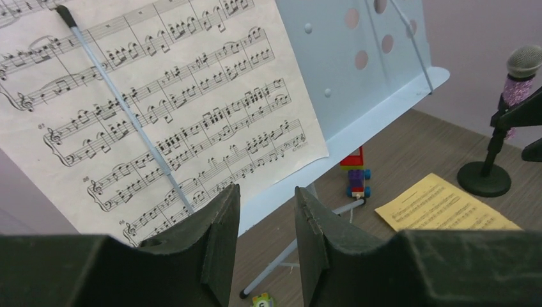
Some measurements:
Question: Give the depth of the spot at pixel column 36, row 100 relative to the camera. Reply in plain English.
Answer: From the viewpoint of this photo, the spot at pixel column 36, row 100 is 15.6 cm away.

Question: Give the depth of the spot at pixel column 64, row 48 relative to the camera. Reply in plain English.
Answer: From the viewpoint of this photo, the spot at pixel column 64, row 48 is 15.8 cm away.

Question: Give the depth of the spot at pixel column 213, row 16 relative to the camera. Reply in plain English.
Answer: From the viewpoint of this photo, the spot at pixel column 213, row 16 is 20.5 cm away.

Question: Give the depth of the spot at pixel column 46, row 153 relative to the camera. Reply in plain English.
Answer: From the viewpoint of this photo, the spot at pixel column 46, row 153 is 16.3 cm away.

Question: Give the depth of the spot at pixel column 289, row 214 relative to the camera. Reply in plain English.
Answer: From the viewpoint of this photo, the spot at pixel column 289, row 214 is 80.1 cm away.

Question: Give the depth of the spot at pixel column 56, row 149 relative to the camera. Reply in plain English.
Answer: From the viewpoint of this photo, the spot at pixel column 56, row 149 is 16.5 cm away.

